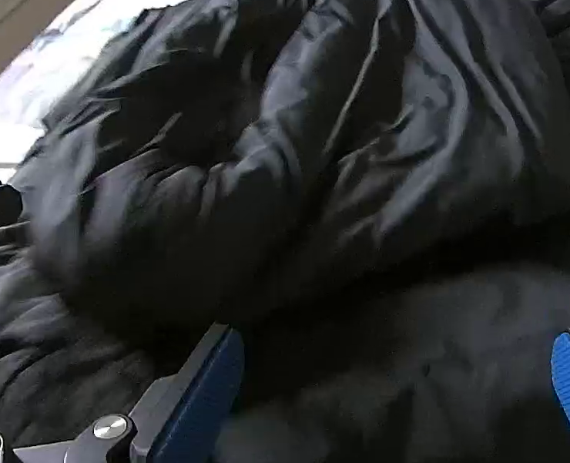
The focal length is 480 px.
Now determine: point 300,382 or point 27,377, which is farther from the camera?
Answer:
Of the pair point 300,382 and point 27,377, the one farther out is point 27,377.
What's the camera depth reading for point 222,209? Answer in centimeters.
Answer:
From the lens, point 222,209 is about 14.8 cm away.
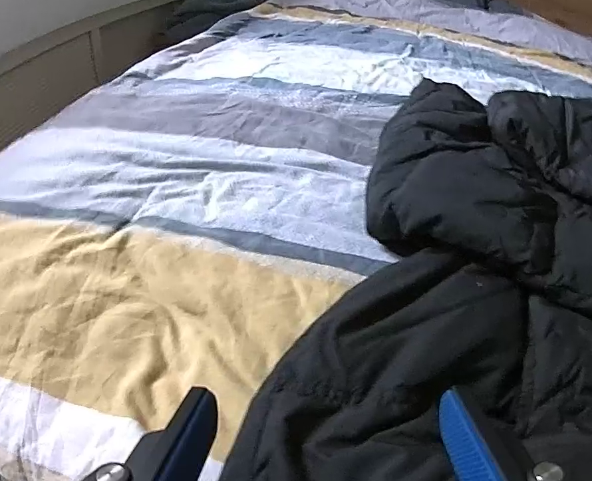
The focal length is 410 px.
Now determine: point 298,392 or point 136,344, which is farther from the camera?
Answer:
Of the pair point 298,392 and point 136,344, the one farther out is point 136,344.
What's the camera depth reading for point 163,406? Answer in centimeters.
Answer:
From the lens, point 163,406 is about 23.7 cm away.
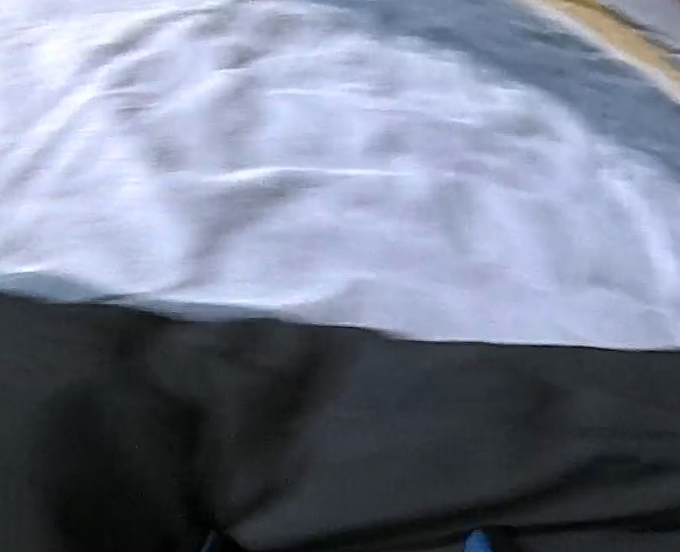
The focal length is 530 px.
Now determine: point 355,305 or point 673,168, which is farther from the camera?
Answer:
Of the pair point 355,305 and point 673,168, the one farther out is point 673,168.
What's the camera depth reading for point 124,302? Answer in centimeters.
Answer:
From the lens, point 124,302 is about 20.1 cm away.
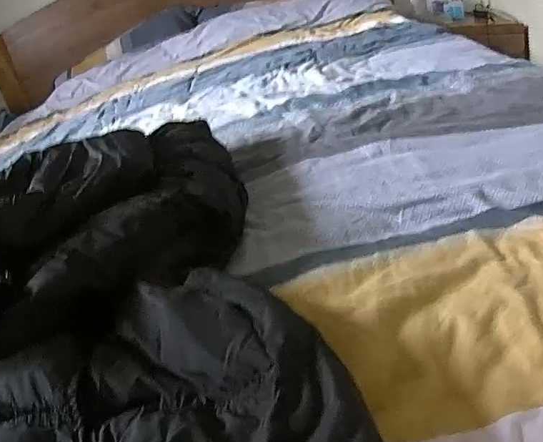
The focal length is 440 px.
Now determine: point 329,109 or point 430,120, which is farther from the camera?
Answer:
Of the pair point 329,109 and point 430,120, the one farther out is point 329,109.
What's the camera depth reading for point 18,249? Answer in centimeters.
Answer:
From the lens, point 18,249 is about 34.0 cm away.
